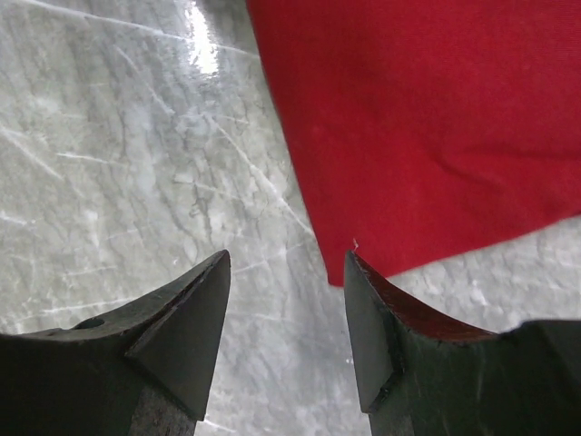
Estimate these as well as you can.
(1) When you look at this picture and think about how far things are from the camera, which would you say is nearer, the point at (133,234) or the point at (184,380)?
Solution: the point at (184,380)
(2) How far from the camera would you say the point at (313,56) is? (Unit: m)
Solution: around 0.179 metres
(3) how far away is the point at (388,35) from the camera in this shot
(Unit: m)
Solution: around 0.174 metres
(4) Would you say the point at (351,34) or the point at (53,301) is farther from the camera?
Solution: the point at (53,301)
